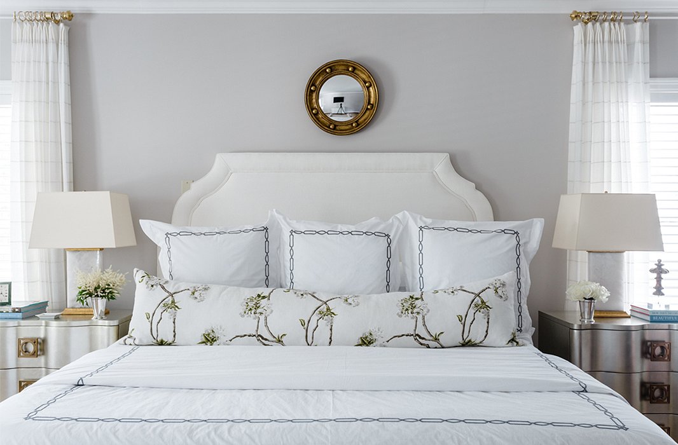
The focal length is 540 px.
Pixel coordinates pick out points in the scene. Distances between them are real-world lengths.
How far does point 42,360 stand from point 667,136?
369 centimetres

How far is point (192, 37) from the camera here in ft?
10.4

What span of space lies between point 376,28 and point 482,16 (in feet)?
2.04

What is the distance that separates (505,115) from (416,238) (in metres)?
1.04

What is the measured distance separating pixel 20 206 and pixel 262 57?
1638mm

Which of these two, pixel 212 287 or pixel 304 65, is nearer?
pixel 212 287

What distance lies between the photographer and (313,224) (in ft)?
8.86

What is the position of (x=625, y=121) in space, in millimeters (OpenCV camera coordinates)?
(1636, -579, 3080)

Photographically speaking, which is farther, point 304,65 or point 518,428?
point 304,65

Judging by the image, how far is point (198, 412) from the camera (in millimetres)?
1498

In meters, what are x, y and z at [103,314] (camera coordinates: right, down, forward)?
(-1.23, 0.48, 2.82)

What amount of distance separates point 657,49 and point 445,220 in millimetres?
1712

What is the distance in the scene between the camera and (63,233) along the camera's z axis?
2846mm

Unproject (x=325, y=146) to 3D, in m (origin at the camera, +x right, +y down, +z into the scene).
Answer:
(-0.08, -0.45, 3.17)

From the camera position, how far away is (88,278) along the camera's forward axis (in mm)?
2795

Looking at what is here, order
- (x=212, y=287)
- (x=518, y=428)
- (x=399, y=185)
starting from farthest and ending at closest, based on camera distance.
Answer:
1. (x=399, y=185)
2. (x=212, y=287)
3. (x=518, y=428)

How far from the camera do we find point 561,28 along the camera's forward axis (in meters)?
3.16

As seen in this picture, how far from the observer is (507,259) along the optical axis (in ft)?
8.35

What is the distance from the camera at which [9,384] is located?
2.72 metres

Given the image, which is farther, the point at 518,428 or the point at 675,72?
the point at 675,72

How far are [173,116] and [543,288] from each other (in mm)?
2410

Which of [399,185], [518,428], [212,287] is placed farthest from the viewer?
[399,185]

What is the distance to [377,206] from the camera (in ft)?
10.1
